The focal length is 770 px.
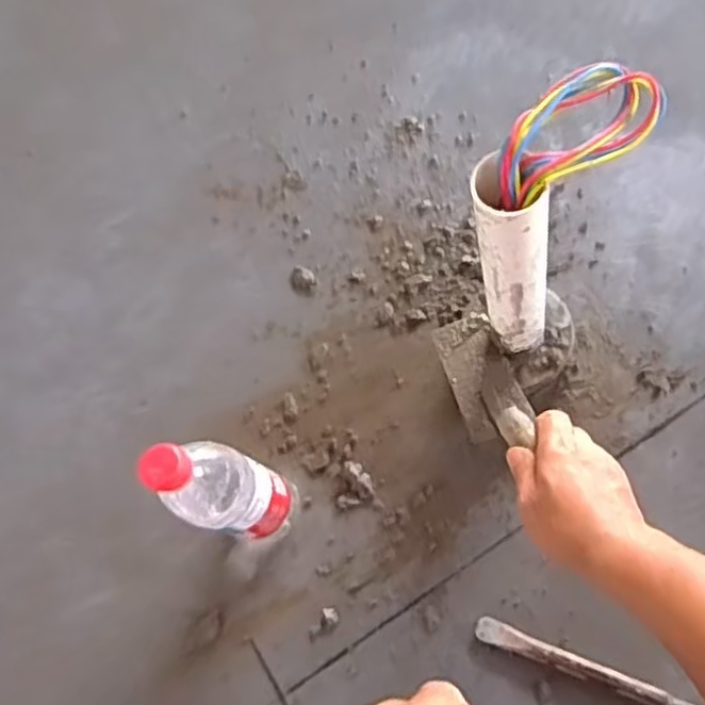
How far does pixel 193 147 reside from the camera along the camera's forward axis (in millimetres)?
920

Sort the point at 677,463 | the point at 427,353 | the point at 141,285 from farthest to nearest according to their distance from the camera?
the point at 141,285 > the point at 427,353 > the point at 677,463

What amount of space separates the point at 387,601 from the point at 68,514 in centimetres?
32.2

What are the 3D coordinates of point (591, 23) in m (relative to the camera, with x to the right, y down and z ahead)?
(0.285, -0.387, 0.863)

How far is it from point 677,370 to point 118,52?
753mm

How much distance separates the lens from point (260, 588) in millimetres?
732

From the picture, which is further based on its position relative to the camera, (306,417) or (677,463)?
(306,417)

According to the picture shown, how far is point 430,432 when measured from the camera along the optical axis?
0.746m

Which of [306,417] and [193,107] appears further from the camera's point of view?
[193,107]

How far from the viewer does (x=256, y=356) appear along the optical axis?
0.822m

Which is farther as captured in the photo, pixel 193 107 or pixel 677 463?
pixel 193 107

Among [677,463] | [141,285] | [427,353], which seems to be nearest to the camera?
[677,463]

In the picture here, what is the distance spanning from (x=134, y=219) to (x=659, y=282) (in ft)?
1.901

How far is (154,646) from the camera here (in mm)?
733

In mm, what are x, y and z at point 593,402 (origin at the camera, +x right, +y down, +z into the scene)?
(235, 48, 711)

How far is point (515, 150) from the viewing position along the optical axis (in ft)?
1.542

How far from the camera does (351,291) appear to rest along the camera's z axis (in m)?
0.814

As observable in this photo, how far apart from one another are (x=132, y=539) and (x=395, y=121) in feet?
1.706

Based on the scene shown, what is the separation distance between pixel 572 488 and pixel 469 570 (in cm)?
21.3

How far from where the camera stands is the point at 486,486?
0.720 m

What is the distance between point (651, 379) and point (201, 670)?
1.618ft

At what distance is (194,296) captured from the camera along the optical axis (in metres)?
0.863

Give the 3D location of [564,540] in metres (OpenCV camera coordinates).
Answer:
(0.145, 0.126, 0.498)
